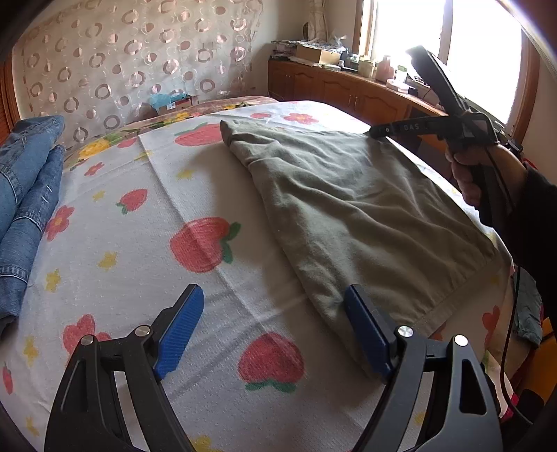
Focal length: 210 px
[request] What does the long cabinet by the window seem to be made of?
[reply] It seems to be made of brown wood.
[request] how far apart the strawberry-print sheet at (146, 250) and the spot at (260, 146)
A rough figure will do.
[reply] Approximately 14 centimetres.
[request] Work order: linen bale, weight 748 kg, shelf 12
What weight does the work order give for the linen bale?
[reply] The work order gives a weight of 748 kg.
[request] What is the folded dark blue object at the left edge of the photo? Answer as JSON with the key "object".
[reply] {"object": "pair of jeans"}
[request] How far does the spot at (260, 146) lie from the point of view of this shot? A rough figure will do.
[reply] Approximately 21 centimetres.
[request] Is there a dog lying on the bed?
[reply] No, there is no dog on the bed.
